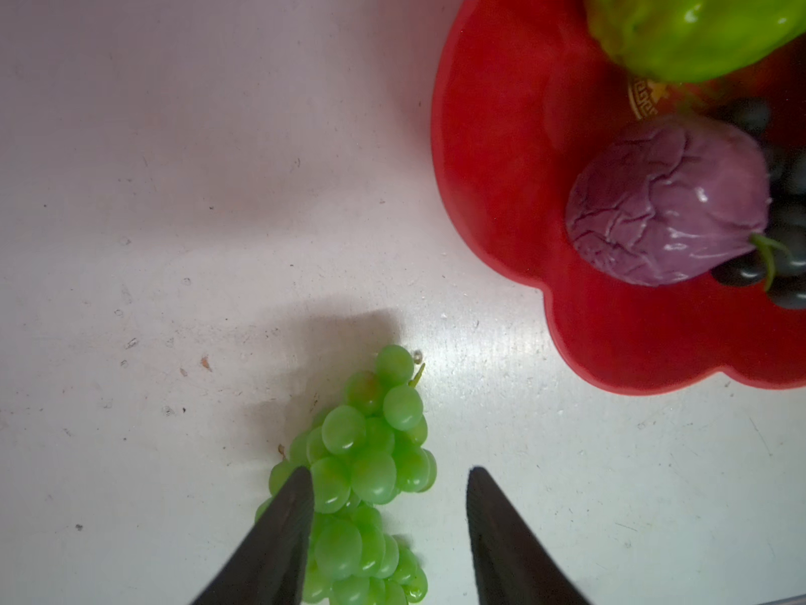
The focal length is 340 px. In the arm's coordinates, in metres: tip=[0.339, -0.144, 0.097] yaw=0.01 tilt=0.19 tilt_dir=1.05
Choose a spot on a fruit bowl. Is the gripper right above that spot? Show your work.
Fruit bowl: at (535, 99)
Spot straight below the gripper: (373, 375)
Offset right in the picture: about 0.071 m
Offset up in the picture: about 0.108 m
Picture right, in the arm's axes = (cos(yaw), sin(yaw)) = (cos(0.01), sin(0.01)) = (1.000, 0.010)
Picture up, in the arm's axes = (-sin(yaw), cos(yaw)) = (-0.010, 1.000)
Move = offset right * picture right + offset up * picture up = 0.071 * (1.000, 0.010) + 0.108 * (-0.010, 1.000) = (0.070, 0.109) m
Target = tip + move = (0.339, -0.144) + (0.070, 0.109) = (0.409, -0.035) m
Distance to move = sqrt(0.070^2 + 0.109^2) = 0.130 m
Lined up (within 0.02 m)? 0.130 >= 0.02, so no
